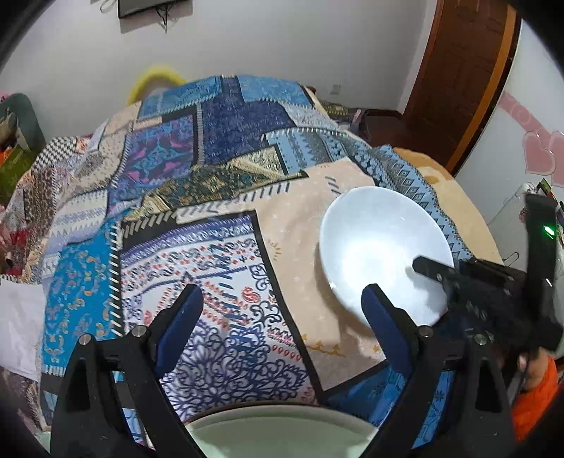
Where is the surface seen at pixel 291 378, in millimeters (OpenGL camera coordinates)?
(7, -119, -141)

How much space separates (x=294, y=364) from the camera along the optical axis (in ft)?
0.49

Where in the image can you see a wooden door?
(465,77)

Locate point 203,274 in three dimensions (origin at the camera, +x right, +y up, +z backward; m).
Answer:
(-0.075, -0.044, -0.192)

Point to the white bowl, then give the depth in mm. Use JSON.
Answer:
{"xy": [373, 246], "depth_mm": 216}

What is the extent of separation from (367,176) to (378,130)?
68.06 inches

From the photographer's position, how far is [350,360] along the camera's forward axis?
0.15 meters

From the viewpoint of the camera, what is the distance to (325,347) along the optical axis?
16.0 cm

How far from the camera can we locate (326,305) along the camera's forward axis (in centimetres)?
18.5

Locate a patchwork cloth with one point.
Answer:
(211, 197)

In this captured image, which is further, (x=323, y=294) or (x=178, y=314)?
(x=323, y=294)

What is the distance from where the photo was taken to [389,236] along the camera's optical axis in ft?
0.70

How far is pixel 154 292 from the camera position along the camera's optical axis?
0.577ft

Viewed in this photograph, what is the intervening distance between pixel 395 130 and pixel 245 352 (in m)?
2.16

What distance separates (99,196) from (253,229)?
1.188ft

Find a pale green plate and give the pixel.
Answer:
(282, 433)

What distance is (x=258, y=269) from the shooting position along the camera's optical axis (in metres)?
0.20

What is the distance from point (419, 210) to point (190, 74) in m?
1.38

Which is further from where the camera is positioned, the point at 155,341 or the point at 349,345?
the point at 349,345

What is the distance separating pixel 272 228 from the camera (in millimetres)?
227

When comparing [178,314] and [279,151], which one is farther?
[279,151]
